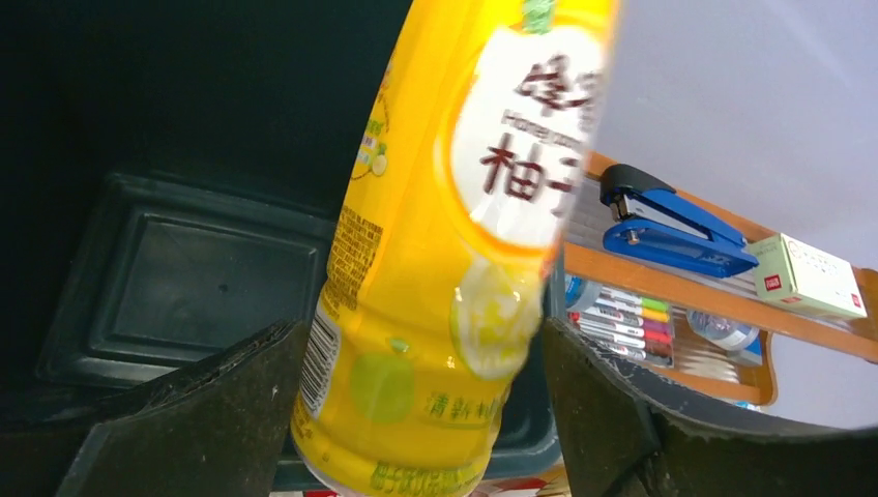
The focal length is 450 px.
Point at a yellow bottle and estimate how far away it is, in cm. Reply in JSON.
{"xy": [467, 173], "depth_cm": 11.8}
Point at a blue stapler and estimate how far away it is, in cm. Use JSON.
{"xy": [669, 233], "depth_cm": 32.0}
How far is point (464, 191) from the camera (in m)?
0.118
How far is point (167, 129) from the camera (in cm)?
38.6
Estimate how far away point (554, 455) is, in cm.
19.3
